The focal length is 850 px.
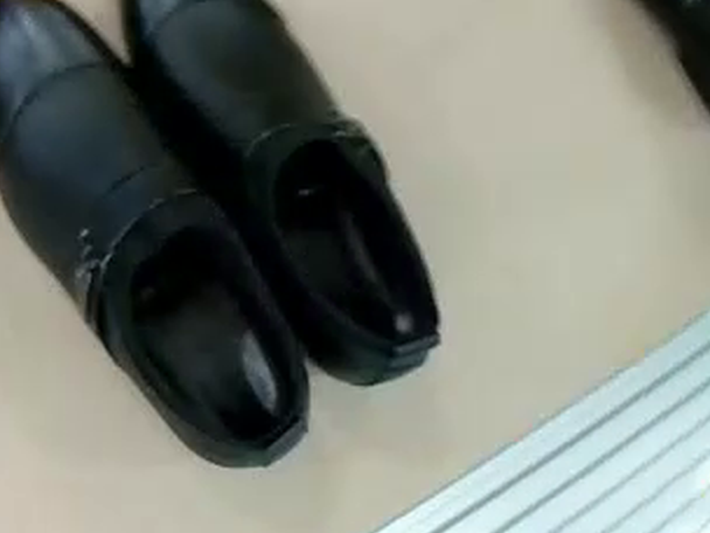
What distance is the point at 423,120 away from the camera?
0.499 metres

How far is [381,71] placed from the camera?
19.39 inches

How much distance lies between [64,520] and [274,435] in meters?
0.145

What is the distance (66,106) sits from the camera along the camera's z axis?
1.261 feet

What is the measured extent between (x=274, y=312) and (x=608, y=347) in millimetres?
252

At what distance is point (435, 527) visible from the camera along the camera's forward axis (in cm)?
63.1

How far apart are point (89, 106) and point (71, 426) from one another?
0.166 metres

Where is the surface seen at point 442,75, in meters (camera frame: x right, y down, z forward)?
(0.052, -0.116, 0.504)

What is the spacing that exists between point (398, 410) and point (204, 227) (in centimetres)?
18.3

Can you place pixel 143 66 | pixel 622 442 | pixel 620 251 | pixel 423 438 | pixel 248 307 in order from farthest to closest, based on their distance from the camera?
pixel 622 442
pixel 620 251
pixel 423 438
pixel 143 66
pixel 248 307

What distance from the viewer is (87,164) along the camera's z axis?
373mm

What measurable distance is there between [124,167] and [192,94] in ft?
0.172

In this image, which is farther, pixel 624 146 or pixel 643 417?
pixel 643 417

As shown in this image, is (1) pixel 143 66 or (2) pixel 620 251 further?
(2) pixel 620 251

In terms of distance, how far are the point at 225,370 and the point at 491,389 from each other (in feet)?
0.613

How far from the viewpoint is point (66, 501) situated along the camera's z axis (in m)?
0.422

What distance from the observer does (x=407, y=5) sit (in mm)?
500

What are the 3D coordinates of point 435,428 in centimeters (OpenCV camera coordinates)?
(4.7, 9.4, 48.7)

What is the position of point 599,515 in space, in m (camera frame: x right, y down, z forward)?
(0.207, 0.208, 0.676)

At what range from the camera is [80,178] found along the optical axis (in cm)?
37.2

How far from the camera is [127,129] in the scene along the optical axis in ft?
1.252

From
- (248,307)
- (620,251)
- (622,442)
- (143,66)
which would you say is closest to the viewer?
(248,307)

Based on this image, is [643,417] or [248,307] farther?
[643,417]
